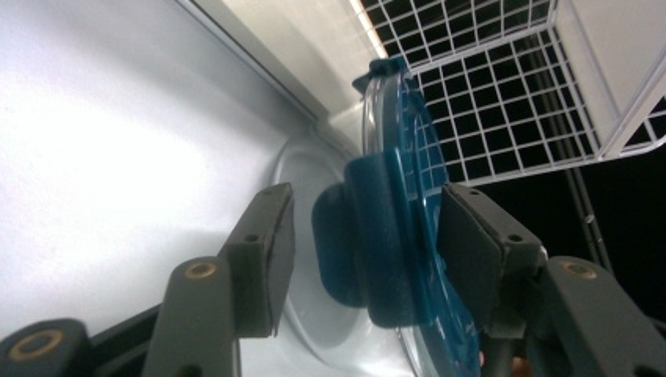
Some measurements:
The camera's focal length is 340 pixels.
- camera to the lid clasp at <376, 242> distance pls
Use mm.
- 100 mm.
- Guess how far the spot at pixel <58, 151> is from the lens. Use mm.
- Close to 80 mm.
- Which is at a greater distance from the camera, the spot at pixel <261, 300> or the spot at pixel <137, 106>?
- The spot at pixel <137, 106>, I'd say.
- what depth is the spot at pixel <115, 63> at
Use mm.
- About 96 mm.
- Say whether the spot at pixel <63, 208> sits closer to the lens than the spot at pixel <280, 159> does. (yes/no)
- yes
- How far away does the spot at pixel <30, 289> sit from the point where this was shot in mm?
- I'd estimate 71 mm.
